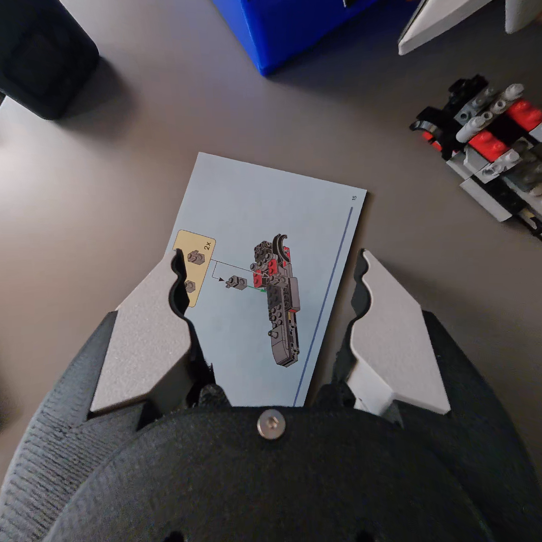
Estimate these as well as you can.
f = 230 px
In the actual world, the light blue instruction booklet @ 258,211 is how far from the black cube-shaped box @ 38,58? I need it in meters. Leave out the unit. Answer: 0.190
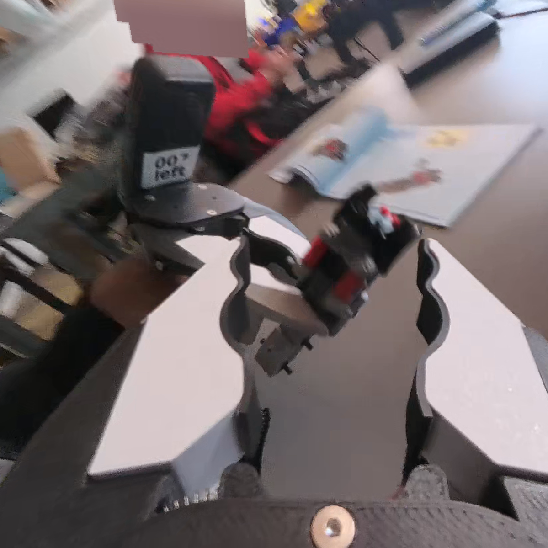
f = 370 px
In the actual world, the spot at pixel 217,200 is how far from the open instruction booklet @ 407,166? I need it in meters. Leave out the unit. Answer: 0.204
